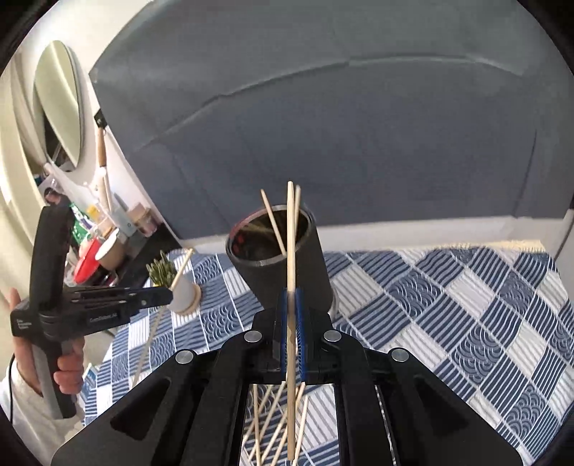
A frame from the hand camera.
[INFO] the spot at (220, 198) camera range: 48.3 cm
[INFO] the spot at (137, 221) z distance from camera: 55.1 cm
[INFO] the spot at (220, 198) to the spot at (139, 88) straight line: 33.3 cm
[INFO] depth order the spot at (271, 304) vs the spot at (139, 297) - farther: the spot at (271, 304)
